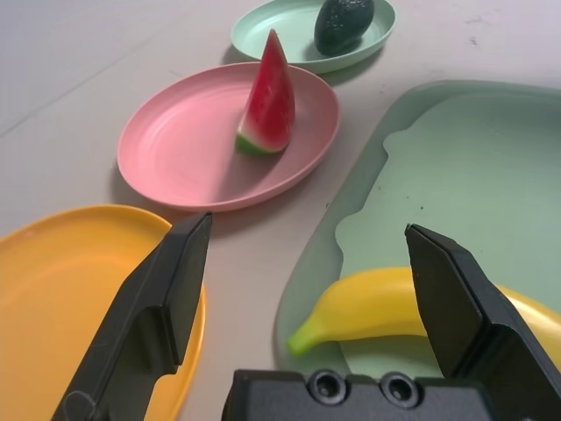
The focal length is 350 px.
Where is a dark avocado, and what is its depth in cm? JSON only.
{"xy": [344, 22], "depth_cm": 36.6}
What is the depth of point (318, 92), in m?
0.321
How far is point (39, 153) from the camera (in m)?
0.370
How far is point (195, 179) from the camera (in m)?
0.291
